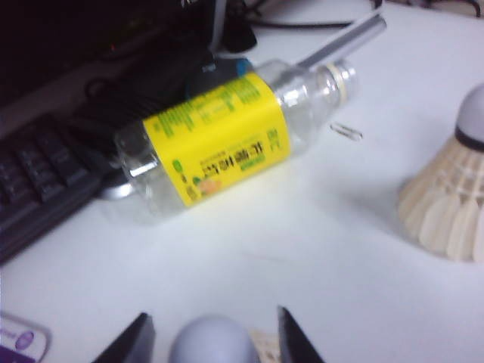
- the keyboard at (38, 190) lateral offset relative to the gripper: left by 14.4 cm
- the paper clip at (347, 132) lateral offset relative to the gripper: right by 8.3 cm
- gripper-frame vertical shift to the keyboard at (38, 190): down by 4.7 cm
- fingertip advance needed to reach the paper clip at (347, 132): 18.5 cm
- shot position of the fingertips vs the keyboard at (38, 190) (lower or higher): lower
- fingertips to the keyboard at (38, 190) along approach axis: 15.0 cm
